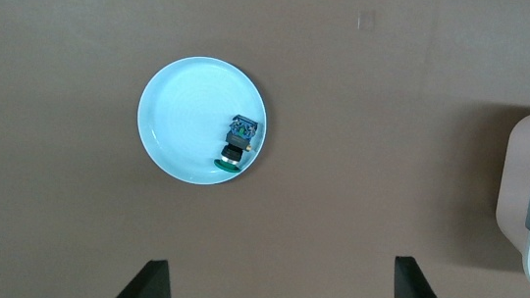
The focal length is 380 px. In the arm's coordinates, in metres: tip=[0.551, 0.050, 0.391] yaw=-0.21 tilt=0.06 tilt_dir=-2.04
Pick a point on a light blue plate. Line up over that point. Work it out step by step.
Light blue plate: at (190, 101)
Going straight down, the gripper lands at: (305, 123)
Error right in the image ≈ -0.165 m
Error up in the image ≈ 0.036 m
Image right, in the arm's axes = (cos(yaw), sin(yaw)) = (cos(-0.21), sin(-0.21)) = (0.978, -0.208)
Image up, in the arm's axes = (-sin(yaw), cos(yaw)) = (0.208, 0.978)
Move = error right × image right + error up × image up = -0.165 × (0.978, -0.208) + 0.036 × (0.208, 0.978) = (-0.154, 0.070) m
New position = tip + move = (0.551, 0.050) + (-0.154, 0.070) = (0.397, 0.120) m
Length of the move = √((-0.154)² + 0.070²) = 0.169 m
Lined up to begin with (within 0.02 m)? 0.169 ≥ 0.02, so no
